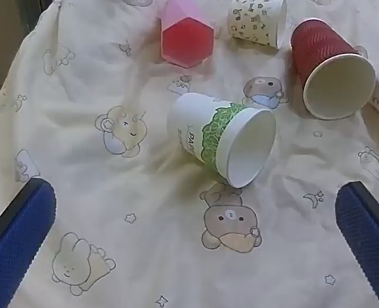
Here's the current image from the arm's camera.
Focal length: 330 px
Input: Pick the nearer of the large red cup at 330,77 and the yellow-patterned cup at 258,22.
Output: large red cup
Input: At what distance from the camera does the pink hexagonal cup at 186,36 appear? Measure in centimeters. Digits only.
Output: 36.6
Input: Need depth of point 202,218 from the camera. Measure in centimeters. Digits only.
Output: 27.6
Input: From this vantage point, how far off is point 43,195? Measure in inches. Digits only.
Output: 4.1
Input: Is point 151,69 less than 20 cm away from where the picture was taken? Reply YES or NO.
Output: NO
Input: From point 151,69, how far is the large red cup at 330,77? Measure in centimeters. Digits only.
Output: 20.6
